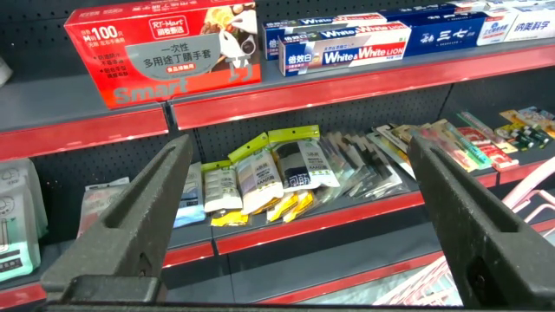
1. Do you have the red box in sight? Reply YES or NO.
YES
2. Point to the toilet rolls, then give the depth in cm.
Not in frame
